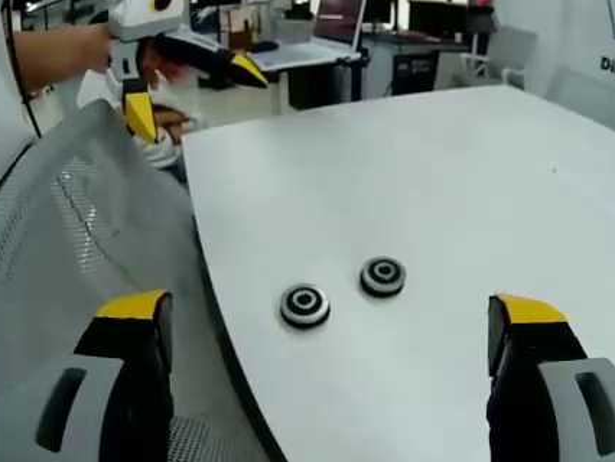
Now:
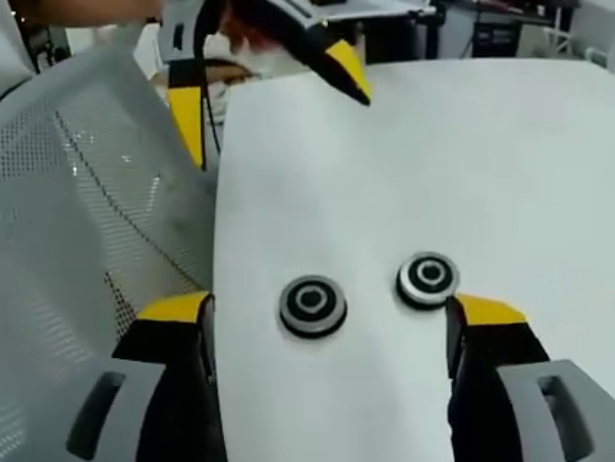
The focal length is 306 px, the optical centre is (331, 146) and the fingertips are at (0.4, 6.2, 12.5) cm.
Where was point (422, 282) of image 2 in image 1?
[379, 277]
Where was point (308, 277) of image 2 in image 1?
[299, 285]
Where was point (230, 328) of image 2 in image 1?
[241, 330]
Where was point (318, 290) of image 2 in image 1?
[308, 293]
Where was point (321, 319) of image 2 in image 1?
[313, 313]
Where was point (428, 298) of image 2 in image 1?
[385, 287]
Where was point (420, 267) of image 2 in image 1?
[376, 267]
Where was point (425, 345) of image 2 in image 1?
[390, 325]
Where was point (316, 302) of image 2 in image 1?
[308, 301]
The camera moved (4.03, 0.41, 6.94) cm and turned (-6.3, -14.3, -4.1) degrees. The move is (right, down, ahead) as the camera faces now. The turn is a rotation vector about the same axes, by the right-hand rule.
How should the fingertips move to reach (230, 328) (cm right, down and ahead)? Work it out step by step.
In image 1: (241, 330)
Lens distortion: noticeable, but triangulation still works here
Without the rotation = (241, 330) rotated by (6.3, 14.3, 4.1) degrees = (312, 277)
Disparity in x = 312 − 230 = 82 px
Pixels from centre = 312 − 331 = -19 px
Depth = (focal length × move right − pixels from centre × move ahead) ÷ disparity = (306 × 4.03 − (-19) × 6.94) ÷ 82 = (1233.18 − (-131.86)) ÷ 82 = 1365.04 ÷ 82 = 16.6 cm
Right of the camera ≈ -6.6 cm
Down from the camera ≈ 11.8 cm
From the fingertips = (right, down, depth) − fingertips = (-6.6, 11.8, 16.6) − (0.4, 6.2, 12.5) = (-7.0, 5.6, 4.1) cm
Between the fingers? no
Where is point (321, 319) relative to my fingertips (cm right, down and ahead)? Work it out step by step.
In image 1: (313, 313)
Lens distortion: noticeable, but triangulation still works here
Without the rotation = (313, 313) rotated by (6.3, 14.3, 4.1) degrees = (379, 274)
Disparity in x = 379 − 321 = 58 px
Pixels from centre = 379 − 331 = 48 px
Depth = (focal length × move right − pixels from centre × move ahead) ÷ disparity = (306 × 4.03 − 48 × 6.94) ÷ 58 = (1233.18 − 333.12) ÷ 58 = 900.06 ÷ 58 = 15.5 cm
Right of the camera ≈ -0.6 cm
Down from the camera ≈ 9.9 cm
From the fingertips = (right, down, depth) − fingertips = (-0.6, 9.9, 15.5) − (0.4, 6.2, 12.5) = (-1.0, 3.7, 3.0) cm
Between the fingers? no
